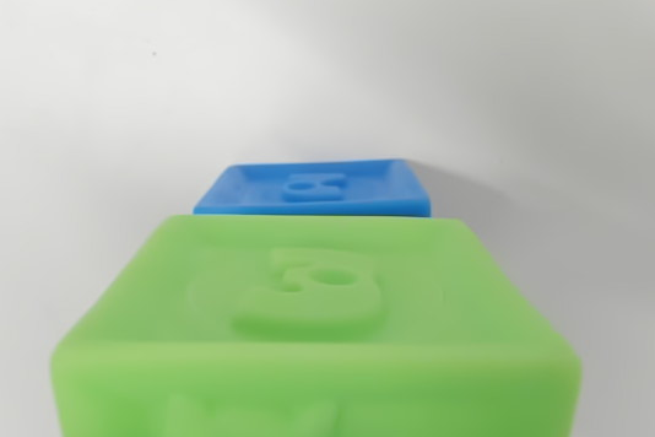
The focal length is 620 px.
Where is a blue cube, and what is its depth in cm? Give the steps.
Pixel: (361, 187)
Endpoints: (214, 185), (424, 188)
Span in the image = √((424 − 214)² + (188 − 185)²) = 210 px
True span ≈ 5.5 cm
Depth = focal length × true span / span in the image = 620 × 5.5 / 210 = 16.2 cm
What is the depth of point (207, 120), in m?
0.184
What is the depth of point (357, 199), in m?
0.145
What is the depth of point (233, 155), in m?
0.186
